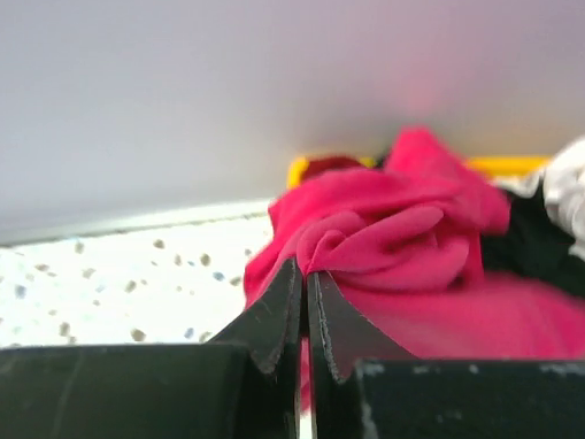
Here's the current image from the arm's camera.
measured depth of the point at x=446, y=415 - 31 millimeters
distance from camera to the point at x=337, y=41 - 392 millimeters
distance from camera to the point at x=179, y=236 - 644 millimeters
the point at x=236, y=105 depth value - 466 millimeters
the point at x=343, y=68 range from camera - 422 millimeters
